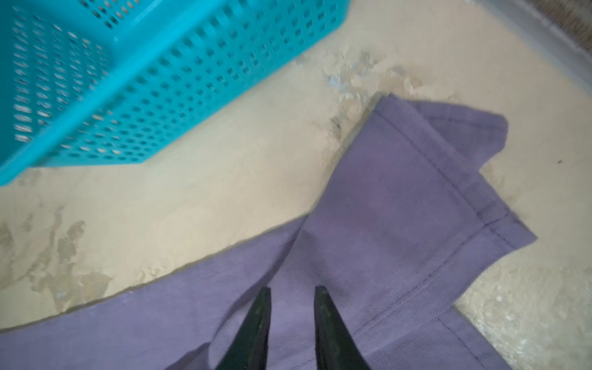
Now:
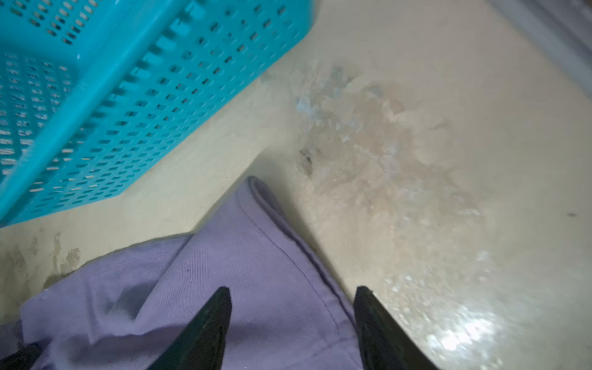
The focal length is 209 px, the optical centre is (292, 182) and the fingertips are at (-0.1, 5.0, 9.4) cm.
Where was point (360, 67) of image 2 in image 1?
[385, 51]
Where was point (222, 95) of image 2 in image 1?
[259, 72]
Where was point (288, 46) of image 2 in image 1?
[323, 33]
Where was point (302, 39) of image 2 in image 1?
[336, 30]
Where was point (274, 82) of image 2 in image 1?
[309, 63]
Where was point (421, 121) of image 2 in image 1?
[436, 93]
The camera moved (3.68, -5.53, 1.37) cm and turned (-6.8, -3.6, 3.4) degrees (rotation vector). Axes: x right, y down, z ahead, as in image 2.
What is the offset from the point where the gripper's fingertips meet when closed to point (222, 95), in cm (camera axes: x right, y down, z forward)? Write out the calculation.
Match in image 1: (259, 72)
Lens distortion: small
Corrected for the turn = (259, 72) rotated by (6.8, 3.6, -3.4) degrees = (263, 41)
Shift in y = 41 - 95 = -54 px
Pixels from centre = 41 - 182 = -141 px
Depth = (focal length × move down - pixels from centre × move ahead) / shift = (209 × (-5.53) - (-141) × 1.37) / (-54) = (-1155.77 - (-193.17)) / (-54) = -962.6 / (-54) = 17.8 cm
Right of the camera ≈ -6.0 cm
Down from the camera ≈ -7.0 cm
Offset = (right, down, depth) - fingertips = (-6.0, -7.0, 17.8) - (-0.1, 5.0, 9.4) = (-5.9, -12.0, 8.4) cm
Would the fingertips close on that exact spot? no
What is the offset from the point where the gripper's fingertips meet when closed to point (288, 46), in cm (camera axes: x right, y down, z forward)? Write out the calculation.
Match in image 1: (323, 33)
Lens distortion: small
Corrected for the turn = (323, 33) rotated by (6.8, 3.6, -3.4) degrees = (330, -12)
Shift in y = -12 - 46 = -58 px
Pixels from centre = -12 - 182 = -194 px
Depth = (focal length × move down - pixels from centre × move ahead) / shift = (209 × (-5.53) - (-194) × 1.37) / (-58) = (-1155.77 - (-265.78)) / (-58) = -889.99 / (-58) = 15.3 cm
Right of the camera ≈ -0.3 cm
Down from the camera ≈ -9.3 cm
Offset = (right, down, depth) - fingertips = (-0.3, -9.3, 15.3) - (-0.1, 5.0, 9.4) = (-0.2, -14.3, 5.9) cm
Would the fingertips close on that exact spot? no
